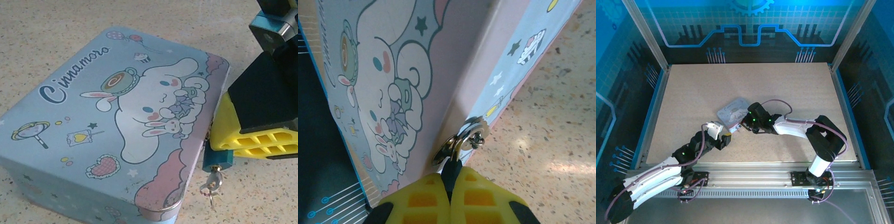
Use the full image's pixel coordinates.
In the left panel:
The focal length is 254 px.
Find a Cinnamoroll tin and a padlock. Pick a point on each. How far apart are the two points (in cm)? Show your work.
Cinnamoroll tin: pixel (105, 116), depth ≈ 18.0 cm
Padlock: pixel (216, 162), depth ≈ 18.7 cm
Gap across the image ≈ 8.6 cm
Depth gap = 18.7 − 18.0 = 0.7 cm
Total distance = √(gap across the image² + depth gap²) = √(8.6² + 0.7²) = 8.6 cm
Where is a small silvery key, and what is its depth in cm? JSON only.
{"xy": [212, 183], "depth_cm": 19.3}
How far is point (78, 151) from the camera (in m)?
0.158
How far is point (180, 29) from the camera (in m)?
0.435
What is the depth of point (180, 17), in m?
0.465
